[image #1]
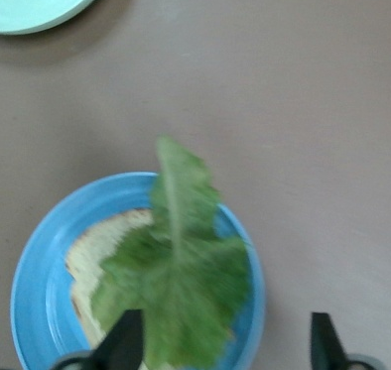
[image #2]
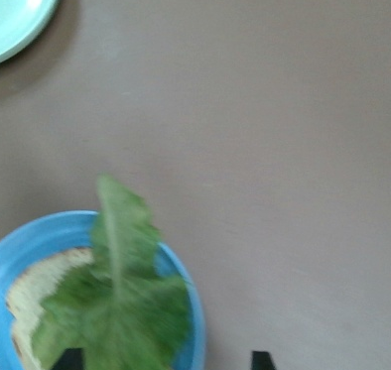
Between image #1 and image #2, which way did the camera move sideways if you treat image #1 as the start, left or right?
right

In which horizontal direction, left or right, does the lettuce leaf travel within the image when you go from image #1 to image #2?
left

